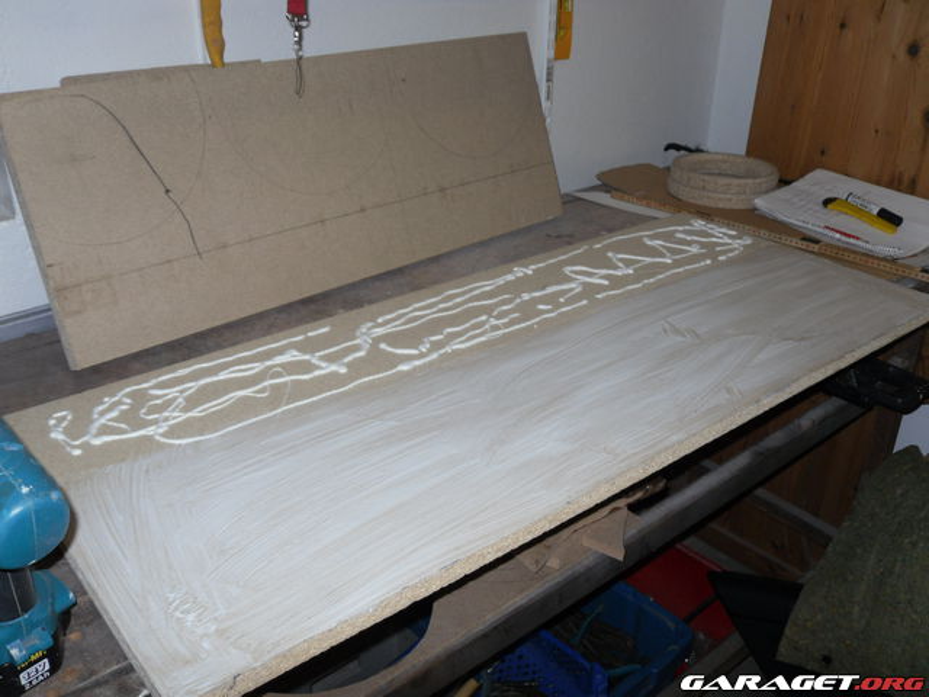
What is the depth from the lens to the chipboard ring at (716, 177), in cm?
186.2
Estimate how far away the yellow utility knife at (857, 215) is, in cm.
167.1
